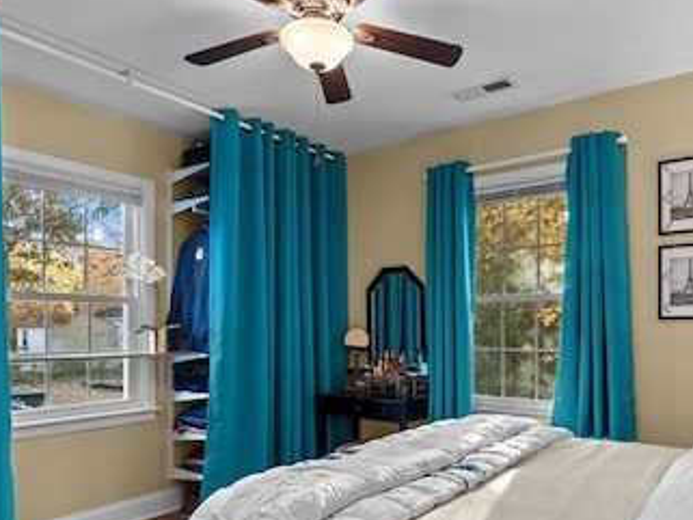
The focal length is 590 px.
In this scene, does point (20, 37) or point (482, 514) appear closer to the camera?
point (482, 514)

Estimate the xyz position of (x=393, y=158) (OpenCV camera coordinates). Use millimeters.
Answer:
(376, -722, 4395)

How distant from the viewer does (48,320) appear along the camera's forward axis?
353 centimetres

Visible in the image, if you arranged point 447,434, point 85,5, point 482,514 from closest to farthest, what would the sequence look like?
point 482,514 < point 447,434 < point 85,5

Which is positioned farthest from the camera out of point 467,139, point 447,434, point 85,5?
point 467,139

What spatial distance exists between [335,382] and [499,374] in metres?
1.22

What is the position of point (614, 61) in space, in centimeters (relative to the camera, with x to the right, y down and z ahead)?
(140, -102, 302)

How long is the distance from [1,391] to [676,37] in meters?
3.45

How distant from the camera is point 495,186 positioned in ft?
12.6

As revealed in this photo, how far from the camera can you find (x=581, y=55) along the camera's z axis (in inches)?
117

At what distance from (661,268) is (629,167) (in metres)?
0.61

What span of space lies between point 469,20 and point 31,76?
228 centimetres

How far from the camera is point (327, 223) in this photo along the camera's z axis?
446cm

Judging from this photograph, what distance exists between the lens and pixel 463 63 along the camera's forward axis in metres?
3.12

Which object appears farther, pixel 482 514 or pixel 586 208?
pixel 586 208

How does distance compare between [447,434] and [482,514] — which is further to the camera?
[447,434]

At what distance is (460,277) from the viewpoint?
12.4 ft

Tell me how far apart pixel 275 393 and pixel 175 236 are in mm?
1239

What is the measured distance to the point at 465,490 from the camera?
164 centimetres

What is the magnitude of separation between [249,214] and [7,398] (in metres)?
1.68

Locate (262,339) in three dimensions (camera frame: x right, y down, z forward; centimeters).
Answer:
(-50, 51, 371)

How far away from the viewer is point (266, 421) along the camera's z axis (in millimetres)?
3646

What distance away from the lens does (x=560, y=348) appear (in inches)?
131
